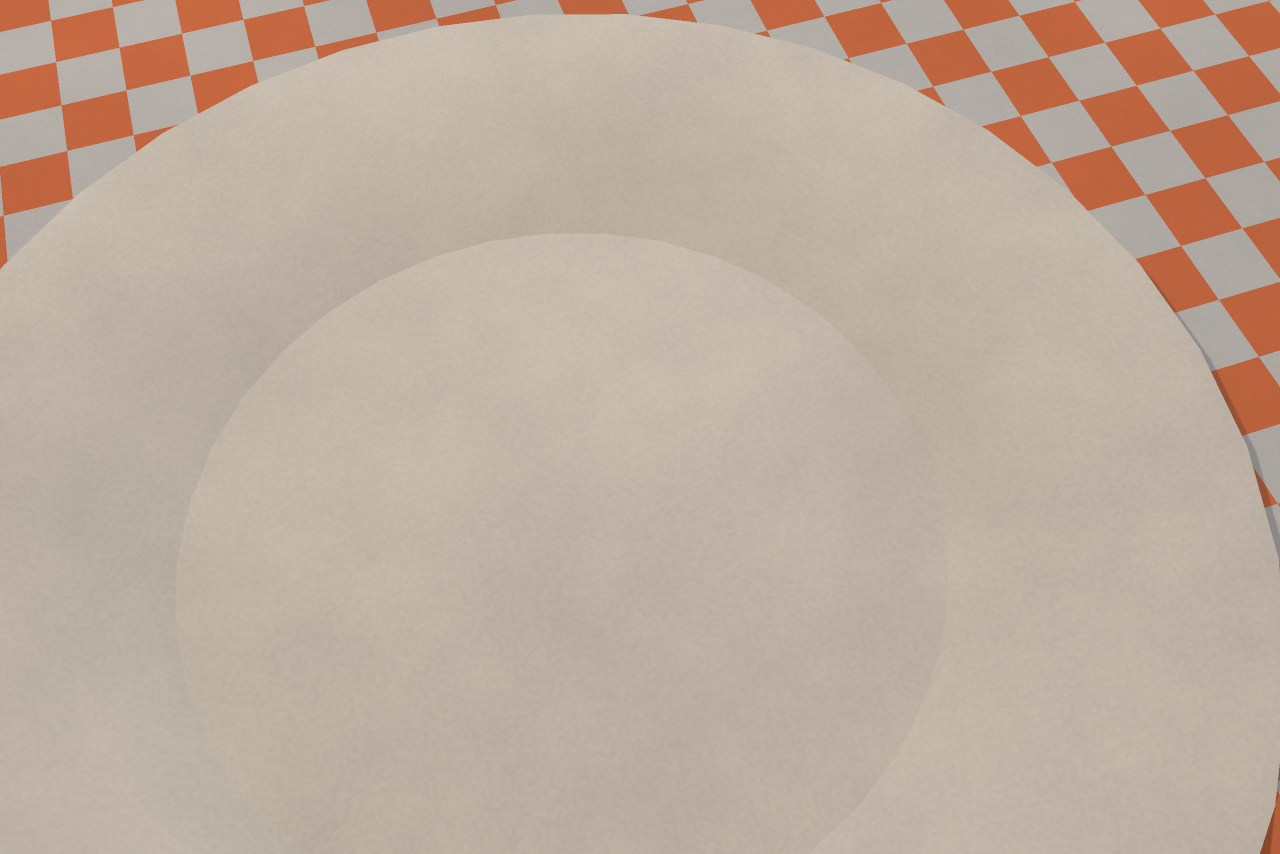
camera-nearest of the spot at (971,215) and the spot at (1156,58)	spot at (971,215)
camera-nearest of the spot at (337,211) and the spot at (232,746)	spot at (232,746)
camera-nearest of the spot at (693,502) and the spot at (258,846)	spot at (258,846)
